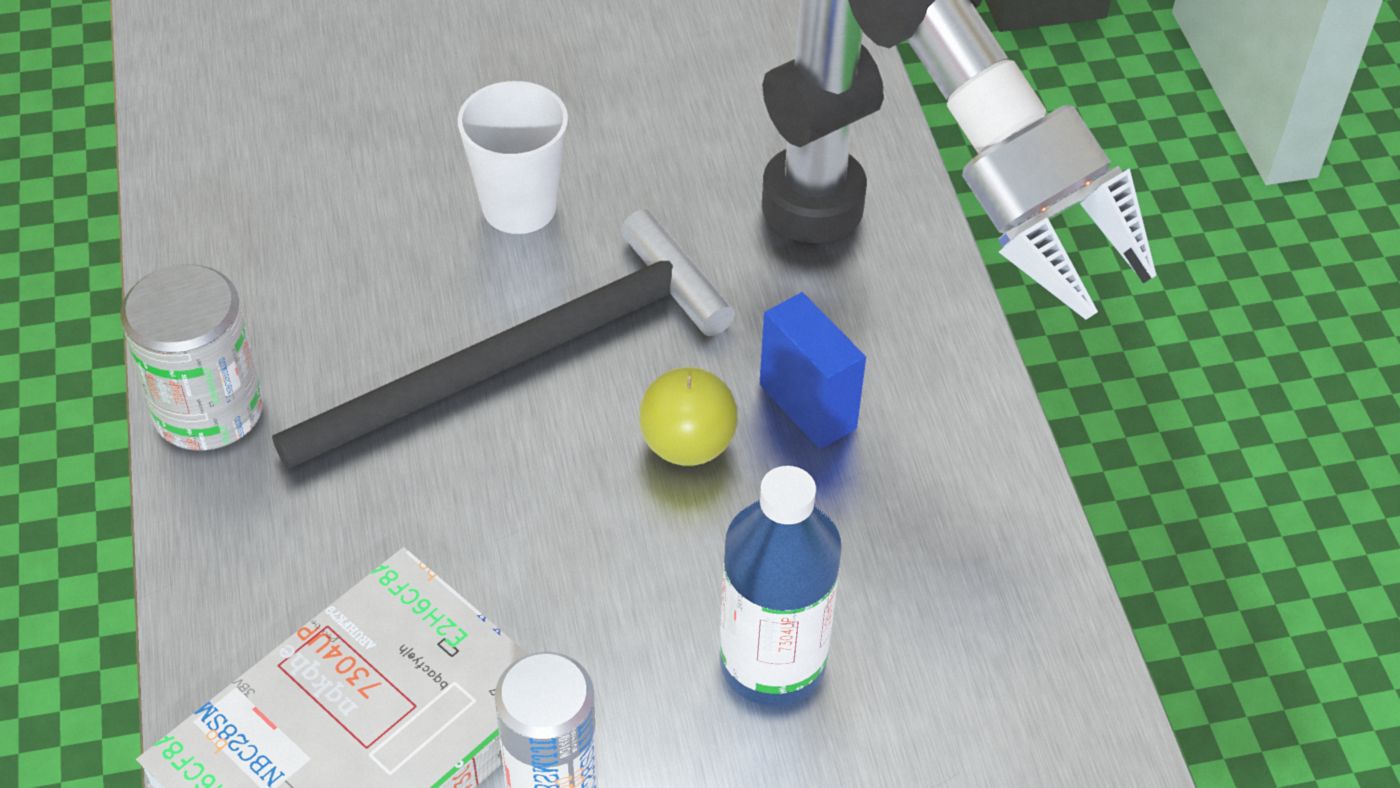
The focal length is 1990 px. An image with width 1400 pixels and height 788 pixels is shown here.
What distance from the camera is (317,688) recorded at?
117.6 centimetres

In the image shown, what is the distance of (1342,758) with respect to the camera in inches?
80.20

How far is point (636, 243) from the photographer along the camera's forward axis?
4.676 ft

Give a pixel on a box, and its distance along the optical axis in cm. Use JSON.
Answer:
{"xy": [811, 370], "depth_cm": 128.8}

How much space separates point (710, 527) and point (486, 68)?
1.545ft

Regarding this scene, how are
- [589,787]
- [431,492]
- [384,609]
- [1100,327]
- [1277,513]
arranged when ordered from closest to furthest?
1. [589,787]
2. [384,609]
3. [431,492]
4. [1277,513]
5. [1100,327]

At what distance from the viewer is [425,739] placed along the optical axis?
1156 mm

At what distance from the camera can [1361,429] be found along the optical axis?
7.567ft

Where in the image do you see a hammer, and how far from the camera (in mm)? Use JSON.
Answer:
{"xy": [522, 342], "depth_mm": 1358}

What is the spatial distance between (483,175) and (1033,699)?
52.9cm

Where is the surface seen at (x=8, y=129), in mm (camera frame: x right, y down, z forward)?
(-897, -343, 2577)

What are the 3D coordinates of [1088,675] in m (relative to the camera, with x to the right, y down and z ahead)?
(0.240, 0.174, 1.228)

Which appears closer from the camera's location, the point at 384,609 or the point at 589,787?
the point at 589,787

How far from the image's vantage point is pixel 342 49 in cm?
157.5

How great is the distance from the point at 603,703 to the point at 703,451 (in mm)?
182

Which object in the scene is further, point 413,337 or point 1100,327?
point 1100,327

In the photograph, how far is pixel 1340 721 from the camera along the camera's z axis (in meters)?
2.064

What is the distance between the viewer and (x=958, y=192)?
2.536 metres

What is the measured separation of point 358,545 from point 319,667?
115 millimetres
